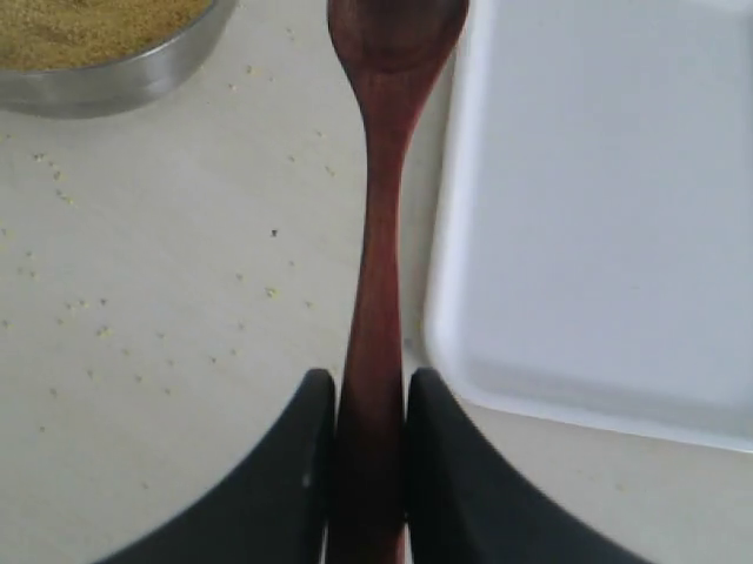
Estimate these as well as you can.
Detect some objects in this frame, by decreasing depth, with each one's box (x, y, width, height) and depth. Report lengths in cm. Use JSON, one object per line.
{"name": "white plastic tray", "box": [425, 0, 328, 451], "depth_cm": 28.2}
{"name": "metal bowl", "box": [0, 0, 238, 119], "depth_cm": 20.7}

